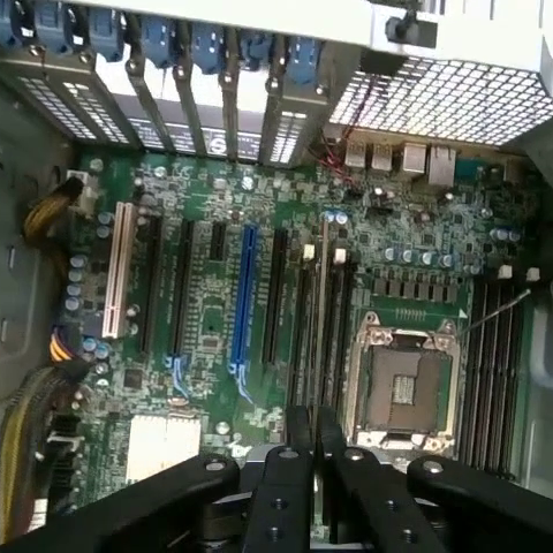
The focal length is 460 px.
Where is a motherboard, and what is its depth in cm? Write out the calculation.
Position in the image: (237, 293)
Edge pixels: (59, 327), (465, 334)
Size in pixels = √((465 − 59)² + (334 − 327)²) = 406 px
Real size ≈ 26.6 cm
Depth = focal length × real size ÷ size in pixels = 460 × 26.6 ÷ 406 = 30.1 cm
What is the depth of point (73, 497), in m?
0.291
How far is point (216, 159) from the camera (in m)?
0.306
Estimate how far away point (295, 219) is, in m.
0.310
